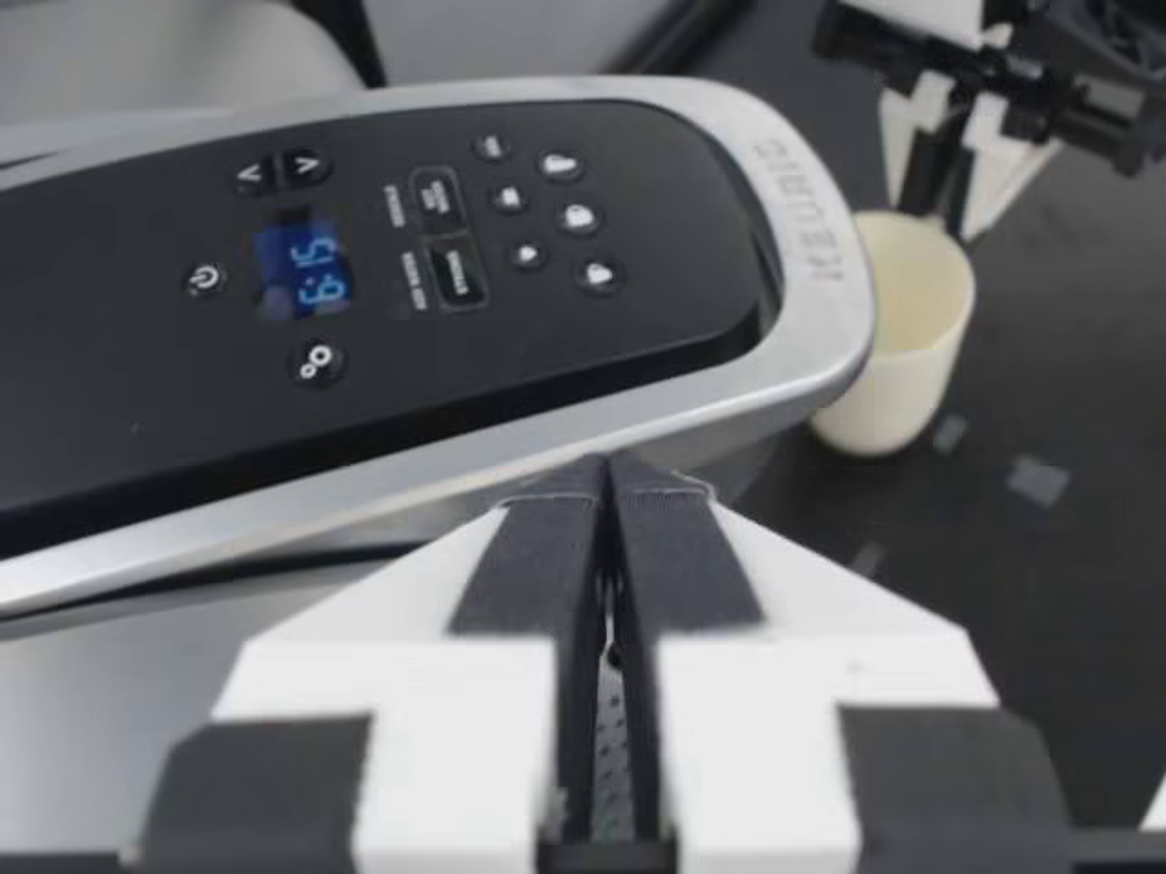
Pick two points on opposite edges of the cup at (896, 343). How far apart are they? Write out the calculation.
True size ≈ 11.1 cm
Endpoints: (872, 455), (924, 219)
Apparent size = sqrt((924 - 872)^2 + (455 - 219)^2) = 242 px
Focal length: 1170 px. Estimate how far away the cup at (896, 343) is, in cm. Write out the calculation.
Distance from the camera = focal length * true size / apparent size = 1170 * 11.1 / 242 = 53.7 cm
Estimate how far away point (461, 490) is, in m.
0.223
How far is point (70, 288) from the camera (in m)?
0.235
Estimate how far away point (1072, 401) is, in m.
0.567
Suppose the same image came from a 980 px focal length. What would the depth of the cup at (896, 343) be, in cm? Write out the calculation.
Distance from the camera = focal length * true size / apparent size = 980 * 11.1 / 242 = 45.0 cm
